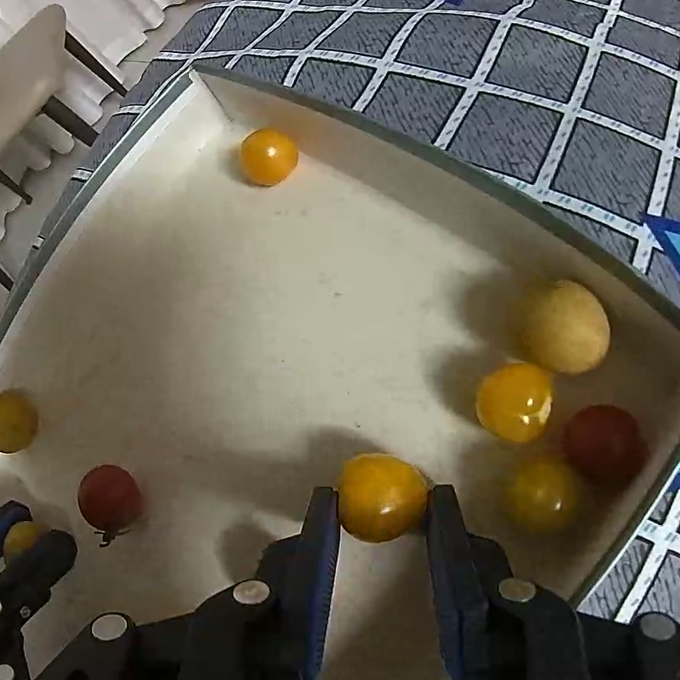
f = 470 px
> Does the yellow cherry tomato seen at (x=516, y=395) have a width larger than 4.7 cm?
no
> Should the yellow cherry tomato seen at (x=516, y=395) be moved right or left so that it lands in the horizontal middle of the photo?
left
